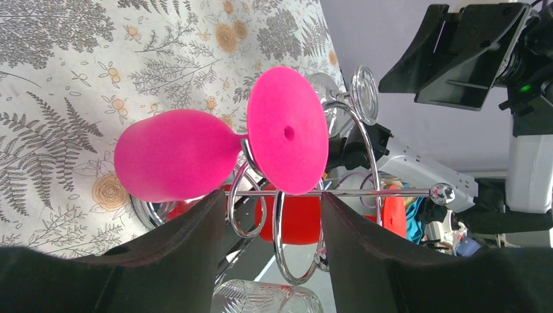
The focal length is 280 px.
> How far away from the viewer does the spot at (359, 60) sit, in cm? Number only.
79.8
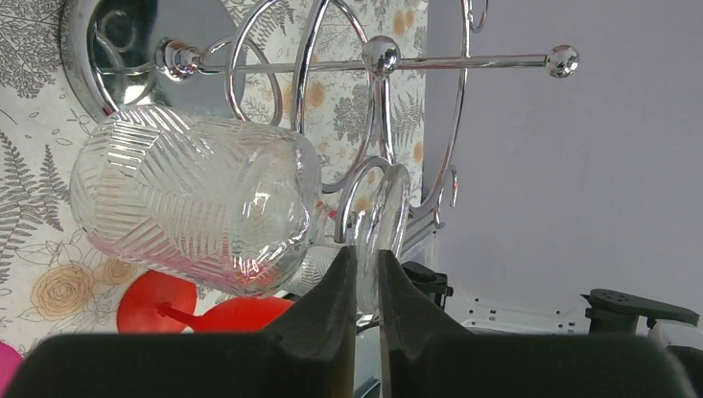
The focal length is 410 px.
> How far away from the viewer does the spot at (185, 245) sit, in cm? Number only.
14.7
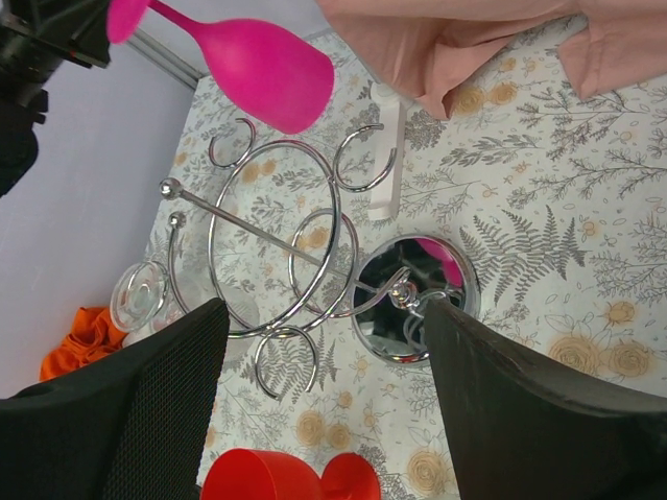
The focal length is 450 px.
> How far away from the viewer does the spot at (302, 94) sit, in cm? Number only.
37.8
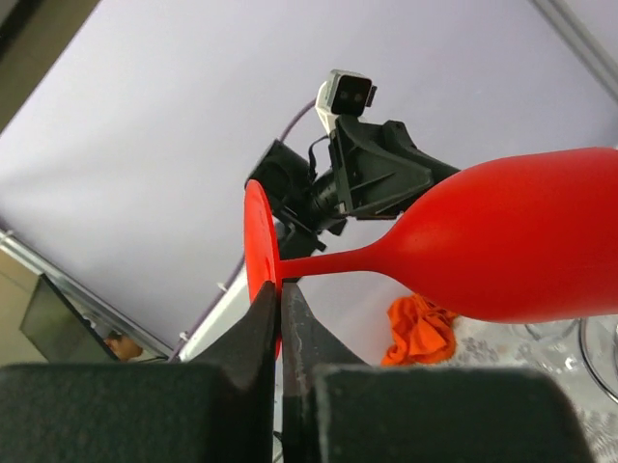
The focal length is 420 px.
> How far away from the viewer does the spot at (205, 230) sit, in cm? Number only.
84.7
